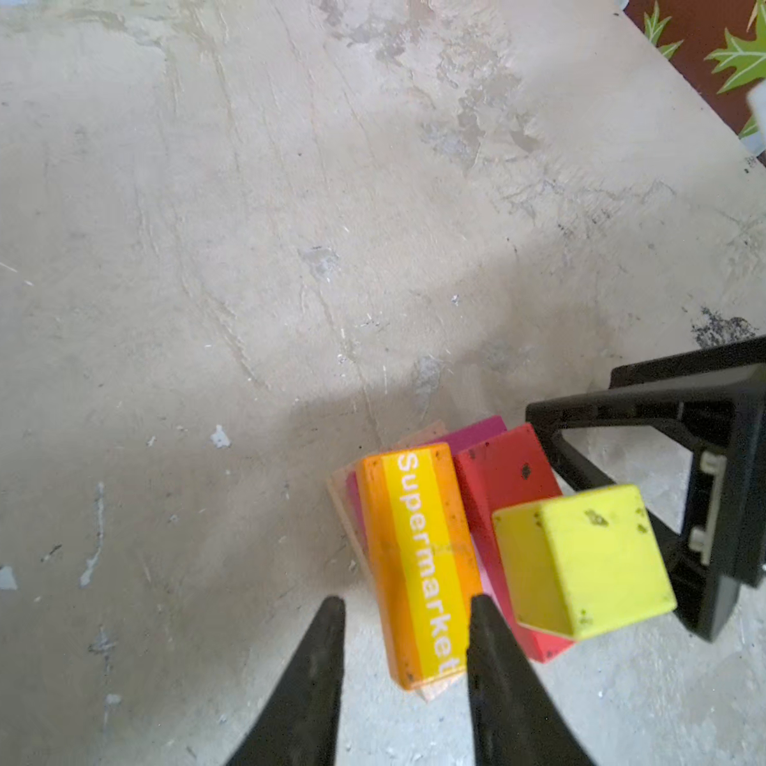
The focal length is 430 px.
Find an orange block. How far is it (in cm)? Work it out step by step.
Position in the image: (417, 563)
Edge pixels: (375, 580), (476, 560)
Span in pixels = sqrt((476 - 375)^2 + (580 - 560)^2) = 103 px
Actual span ≈ 3.0 cm
Distance = focal length * actual span / span in pixels = 430 * 3.0 / 103 = 12.5 cm
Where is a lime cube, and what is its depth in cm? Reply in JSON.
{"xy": [586, 563], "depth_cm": 10.3}
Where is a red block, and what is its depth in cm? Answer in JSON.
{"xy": [503, 477], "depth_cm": 13.7}
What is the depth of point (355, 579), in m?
0.157
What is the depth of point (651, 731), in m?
0.165
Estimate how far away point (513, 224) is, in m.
0.238
